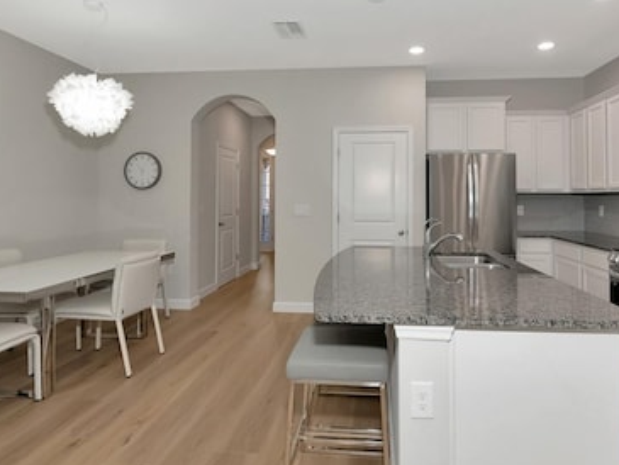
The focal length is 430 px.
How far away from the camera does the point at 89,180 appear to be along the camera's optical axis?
5133 millimetres

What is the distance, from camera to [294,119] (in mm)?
4830

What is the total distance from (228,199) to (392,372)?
5.02 meters

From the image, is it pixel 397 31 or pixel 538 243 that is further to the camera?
pixel 538 243

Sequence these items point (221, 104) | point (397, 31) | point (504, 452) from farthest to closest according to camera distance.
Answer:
point (221, 104) → point (397, 31) → point (504, 452)

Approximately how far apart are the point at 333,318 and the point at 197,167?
422 centimetres

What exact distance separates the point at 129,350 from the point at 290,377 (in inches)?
101

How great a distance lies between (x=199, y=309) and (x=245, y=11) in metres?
3.34

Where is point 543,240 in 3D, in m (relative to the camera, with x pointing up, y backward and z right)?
(-0.07, -4.49, 2.56)

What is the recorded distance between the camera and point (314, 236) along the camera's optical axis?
194 inches

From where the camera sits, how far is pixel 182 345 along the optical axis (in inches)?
158

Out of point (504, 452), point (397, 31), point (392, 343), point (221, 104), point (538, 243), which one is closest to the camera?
point (504, 452)

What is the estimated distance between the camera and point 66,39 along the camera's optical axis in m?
4.09

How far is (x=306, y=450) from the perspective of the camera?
2.33m

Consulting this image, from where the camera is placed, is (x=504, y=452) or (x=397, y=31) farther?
(x=397, y=31)

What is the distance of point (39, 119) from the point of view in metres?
4.38

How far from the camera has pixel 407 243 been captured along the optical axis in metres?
4.71

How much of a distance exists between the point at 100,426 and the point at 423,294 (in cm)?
209

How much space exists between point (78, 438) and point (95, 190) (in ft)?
11.1

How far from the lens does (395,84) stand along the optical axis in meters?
4.58

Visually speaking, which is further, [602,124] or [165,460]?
[602,124]

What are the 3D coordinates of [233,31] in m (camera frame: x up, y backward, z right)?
(1.79, -3.71, -0.66)

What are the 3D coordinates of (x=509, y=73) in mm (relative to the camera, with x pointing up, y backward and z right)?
(1886, -4766, 2382)
